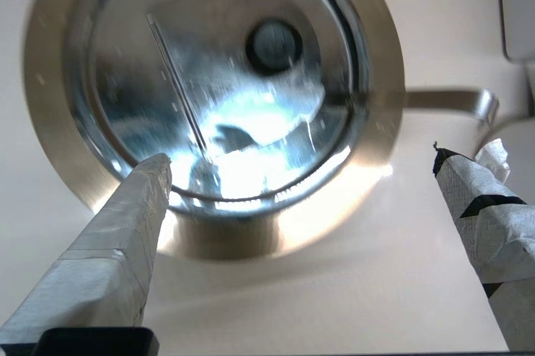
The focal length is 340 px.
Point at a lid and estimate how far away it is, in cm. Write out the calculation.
Pixel: (206, 68)
Edge pixels: (75, 100), (327, 100)
Span in pixels = 327 - 75 = 252 px
Physical span ≈ 21.1 cm
Depth = focal length · physical span / span in pixels = 340 · 21.1 / 252 = 28.5 cm
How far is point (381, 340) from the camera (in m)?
0.302
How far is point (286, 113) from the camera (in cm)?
30.1
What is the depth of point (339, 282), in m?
0.301
